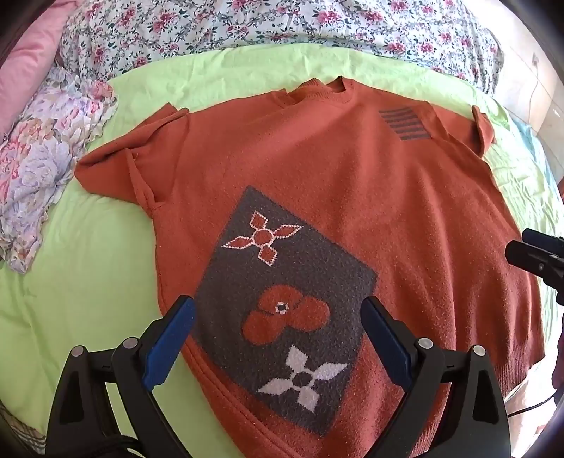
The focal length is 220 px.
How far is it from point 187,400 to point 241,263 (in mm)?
144

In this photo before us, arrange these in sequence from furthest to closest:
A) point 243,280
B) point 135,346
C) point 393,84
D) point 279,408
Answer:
1. point 393,84
2. point 243,280
3. point 279,408
4. point 135,346

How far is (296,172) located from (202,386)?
24.2 centimetres

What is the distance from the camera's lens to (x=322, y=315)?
0.172 m

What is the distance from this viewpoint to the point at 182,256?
0.199 metres

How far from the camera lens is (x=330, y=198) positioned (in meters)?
0.235

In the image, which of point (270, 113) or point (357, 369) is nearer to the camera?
point (357, 369)

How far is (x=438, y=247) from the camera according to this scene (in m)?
0.194

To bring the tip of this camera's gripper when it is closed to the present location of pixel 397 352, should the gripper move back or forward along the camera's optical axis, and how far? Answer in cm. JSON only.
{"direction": "back", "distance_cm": 6.4}

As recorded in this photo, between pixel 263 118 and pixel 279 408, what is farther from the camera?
pixel 263 118

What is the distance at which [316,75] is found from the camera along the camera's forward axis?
1.185ft

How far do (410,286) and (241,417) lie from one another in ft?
0.623

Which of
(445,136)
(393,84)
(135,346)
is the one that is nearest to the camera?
(135,346)

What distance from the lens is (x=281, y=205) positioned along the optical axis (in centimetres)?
23.0

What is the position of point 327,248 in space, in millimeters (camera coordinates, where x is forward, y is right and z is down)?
(204, 47, 13)

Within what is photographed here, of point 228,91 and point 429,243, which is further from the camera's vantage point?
point 228,91

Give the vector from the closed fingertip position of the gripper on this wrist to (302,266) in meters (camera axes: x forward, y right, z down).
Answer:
(0.066, 0.023, -0.006)

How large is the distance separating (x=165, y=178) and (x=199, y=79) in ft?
0.909

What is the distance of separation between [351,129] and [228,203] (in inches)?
8.71

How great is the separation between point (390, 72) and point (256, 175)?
0.461m

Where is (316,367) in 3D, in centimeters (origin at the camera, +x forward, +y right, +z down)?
(14.9, 3.1, 10.7)

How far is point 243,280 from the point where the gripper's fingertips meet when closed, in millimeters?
68

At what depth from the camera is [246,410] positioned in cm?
12.2

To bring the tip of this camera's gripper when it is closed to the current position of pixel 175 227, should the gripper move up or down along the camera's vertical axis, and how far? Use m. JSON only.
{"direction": "up", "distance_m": 0.043}

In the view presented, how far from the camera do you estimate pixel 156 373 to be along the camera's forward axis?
0.060 m

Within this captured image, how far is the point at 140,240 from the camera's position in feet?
0.705

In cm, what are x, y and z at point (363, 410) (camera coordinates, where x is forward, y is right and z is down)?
(12.3, 7.0, 14.4)
